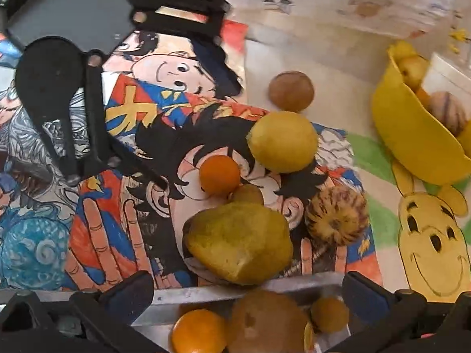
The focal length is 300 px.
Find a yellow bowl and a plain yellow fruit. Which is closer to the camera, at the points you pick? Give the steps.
Yellow bowl: at (441, 158), depth ≈ 28.0 cm
Plain yellow fruit: at (283, 140), depth ≈ 23.9 cm
Comparison: 23.9 < 28.0
Answer: plain yellow fruit
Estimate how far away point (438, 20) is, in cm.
28.6
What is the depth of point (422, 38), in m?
0.325
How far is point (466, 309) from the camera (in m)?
0.067
